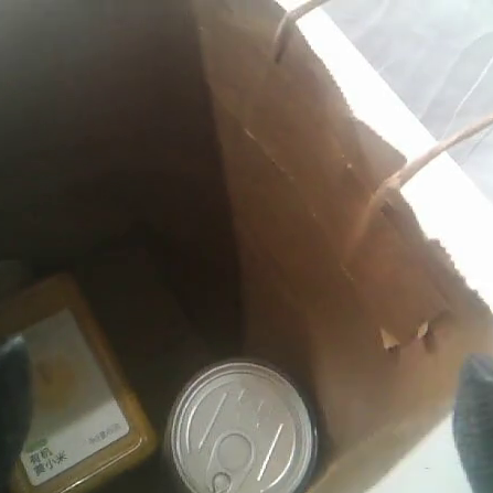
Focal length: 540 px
You point straight at the yellow bottle after moving 7.7 centimeters to the left and 12.2 centimeters down.
From the look of it, the yellow bottle is 28.5 centimeters from the camera.
